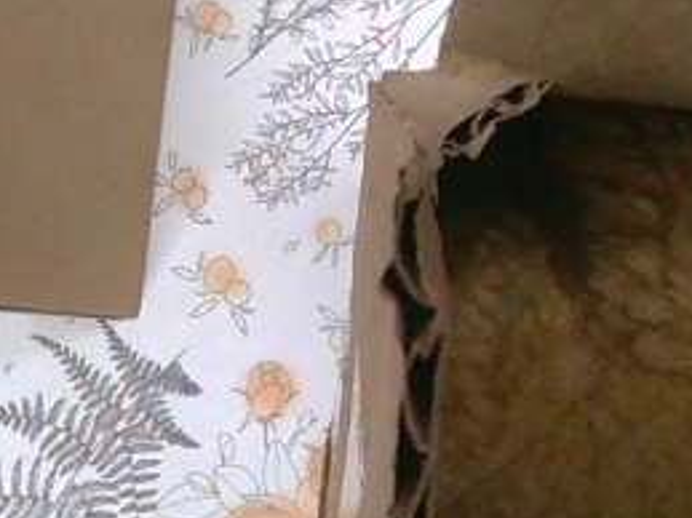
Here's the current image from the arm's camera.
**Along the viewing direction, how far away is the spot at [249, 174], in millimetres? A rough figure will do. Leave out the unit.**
372

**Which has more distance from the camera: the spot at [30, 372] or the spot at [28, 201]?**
spot at [30, 372]

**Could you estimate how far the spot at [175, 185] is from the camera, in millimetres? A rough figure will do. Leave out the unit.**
379

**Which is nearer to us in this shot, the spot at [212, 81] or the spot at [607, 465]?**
spot at [607, 465]

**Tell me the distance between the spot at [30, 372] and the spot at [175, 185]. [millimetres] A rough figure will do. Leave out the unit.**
89

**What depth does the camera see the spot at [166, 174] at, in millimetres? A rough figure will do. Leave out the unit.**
380

